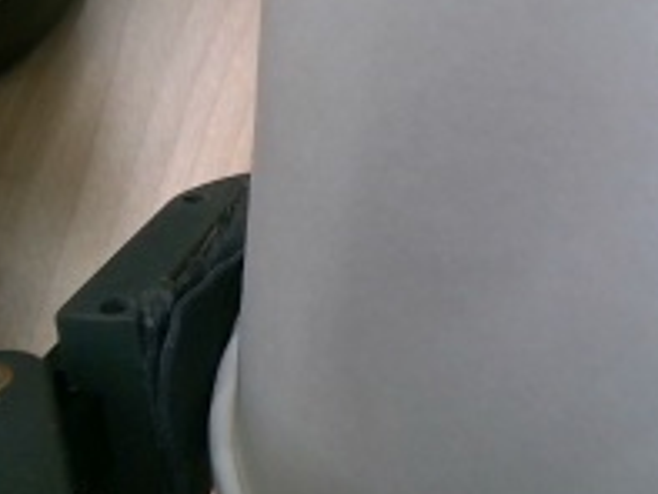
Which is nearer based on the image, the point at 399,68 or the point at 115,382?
the point at 399,68

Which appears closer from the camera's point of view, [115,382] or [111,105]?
[115,382]

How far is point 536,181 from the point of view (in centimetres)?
3.7

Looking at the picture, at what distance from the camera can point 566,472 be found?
0.042m

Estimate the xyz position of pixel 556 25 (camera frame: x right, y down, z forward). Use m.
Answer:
(0.011, -0.011, 0.035)

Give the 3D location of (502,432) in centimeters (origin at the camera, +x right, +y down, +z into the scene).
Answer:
(1.0, 1.1, 4.2)

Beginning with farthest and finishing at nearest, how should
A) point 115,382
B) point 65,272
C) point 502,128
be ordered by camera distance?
point 65,272 → point 115,382 → point 502,128

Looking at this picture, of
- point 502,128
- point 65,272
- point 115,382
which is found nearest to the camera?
point 502,128

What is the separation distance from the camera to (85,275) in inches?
7.18

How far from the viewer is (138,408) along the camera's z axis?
6.2cm

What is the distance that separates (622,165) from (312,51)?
0.019 metres

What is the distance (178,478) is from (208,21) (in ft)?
0.521

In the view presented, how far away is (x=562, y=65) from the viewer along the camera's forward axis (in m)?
0.035

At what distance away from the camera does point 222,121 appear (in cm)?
19.5

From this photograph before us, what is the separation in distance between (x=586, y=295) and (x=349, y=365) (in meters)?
0.016

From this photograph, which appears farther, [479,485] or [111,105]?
[111,105]

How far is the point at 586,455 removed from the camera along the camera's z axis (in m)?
0.041

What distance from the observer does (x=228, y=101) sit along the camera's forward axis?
19.6 centimetres

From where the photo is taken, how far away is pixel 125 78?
0.642ft

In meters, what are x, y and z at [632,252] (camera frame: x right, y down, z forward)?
(0.016, 0.000, 0.037)

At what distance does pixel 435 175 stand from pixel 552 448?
1.8 cm
